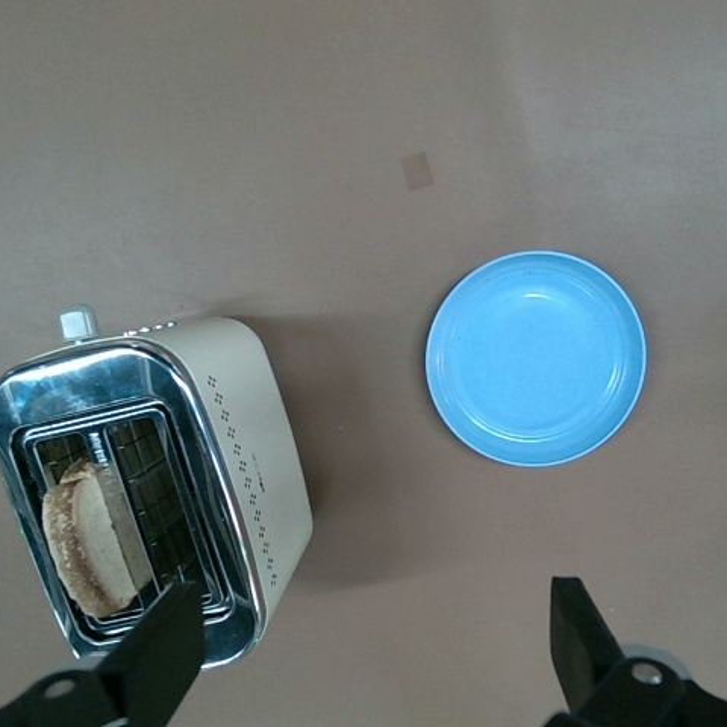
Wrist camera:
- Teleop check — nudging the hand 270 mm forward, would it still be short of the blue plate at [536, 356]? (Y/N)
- Y
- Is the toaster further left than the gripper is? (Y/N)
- Y
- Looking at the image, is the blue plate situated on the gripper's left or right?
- Hmm, right.
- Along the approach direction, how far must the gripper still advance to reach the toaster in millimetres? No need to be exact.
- 261 mm forward.
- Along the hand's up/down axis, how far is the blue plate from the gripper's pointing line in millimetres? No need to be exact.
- About 40 mm up.
